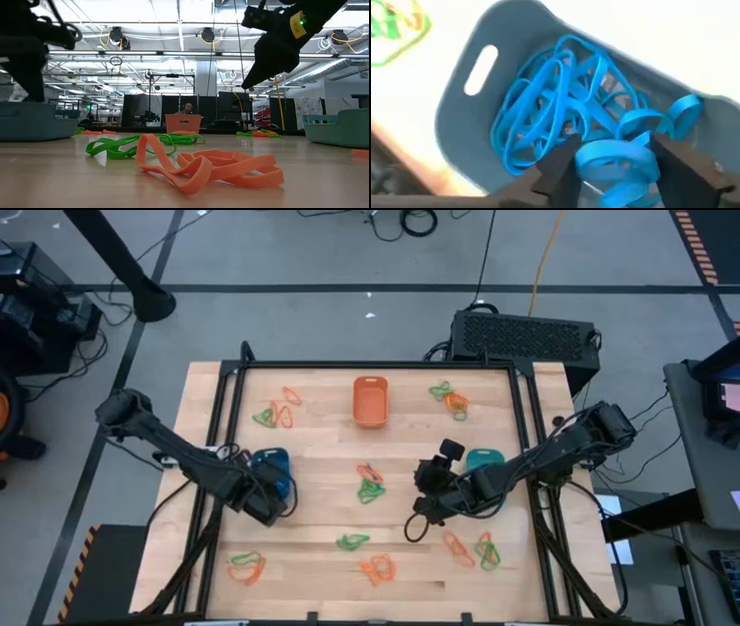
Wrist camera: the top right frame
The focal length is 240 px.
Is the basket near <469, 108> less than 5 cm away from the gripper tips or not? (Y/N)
N

